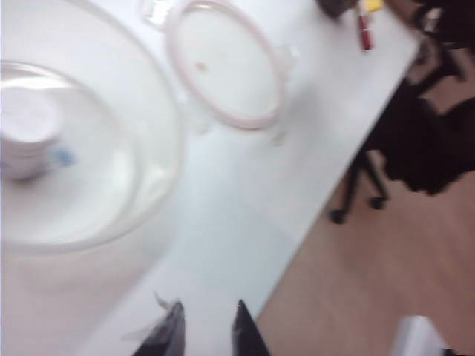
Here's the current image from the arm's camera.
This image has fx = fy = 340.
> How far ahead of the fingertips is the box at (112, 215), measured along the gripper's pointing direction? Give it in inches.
5 in.
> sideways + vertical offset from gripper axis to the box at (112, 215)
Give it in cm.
9 cm left, 6 cm down.
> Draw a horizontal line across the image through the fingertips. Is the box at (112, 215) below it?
No.
